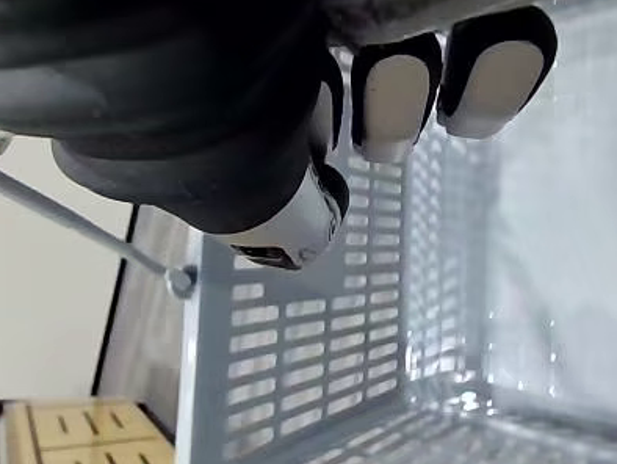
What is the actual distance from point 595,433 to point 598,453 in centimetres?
1.4

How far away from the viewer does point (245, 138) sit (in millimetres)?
64

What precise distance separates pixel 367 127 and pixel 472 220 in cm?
25.2

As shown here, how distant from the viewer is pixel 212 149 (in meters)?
0.064

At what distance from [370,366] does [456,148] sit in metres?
0.170

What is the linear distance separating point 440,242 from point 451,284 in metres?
0.031

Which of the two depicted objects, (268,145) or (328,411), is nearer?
(268,145)

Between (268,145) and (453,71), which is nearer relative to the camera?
(268,145)

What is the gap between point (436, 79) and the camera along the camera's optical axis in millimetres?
95

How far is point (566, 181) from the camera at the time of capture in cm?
30.2

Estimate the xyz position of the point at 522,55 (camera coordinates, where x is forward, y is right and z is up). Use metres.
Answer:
(0.091, 0.041, 0.034)

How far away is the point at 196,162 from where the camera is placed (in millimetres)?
65

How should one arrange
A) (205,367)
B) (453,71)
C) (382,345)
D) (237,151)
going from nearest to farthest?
(237,151) < (453,71) < (205,367) < (382,345)

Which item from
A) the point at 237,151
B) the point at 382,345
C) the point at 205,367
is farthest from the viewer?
the point at 382,345

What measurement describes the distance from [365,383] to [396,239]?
0.353 feet

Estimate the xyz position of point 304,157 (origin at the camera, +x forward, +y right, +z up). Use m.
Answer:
(0.083, -0.001, 0.013)

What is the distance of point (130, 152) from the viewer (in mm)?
63

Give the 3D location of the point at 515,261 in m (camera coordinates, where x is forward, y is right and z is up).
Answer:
(0.318, 0.138, -0.019)

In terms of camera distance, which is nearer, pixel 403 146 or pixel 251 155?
pixel 251 155

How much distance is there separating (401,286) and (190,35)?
1.089 ft

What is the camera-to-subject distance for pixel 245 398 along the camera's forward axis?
0.905 ft

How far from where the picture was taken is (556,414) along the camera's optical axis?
0.301m

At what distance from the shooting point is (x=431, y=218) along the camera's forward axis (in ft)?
1.154
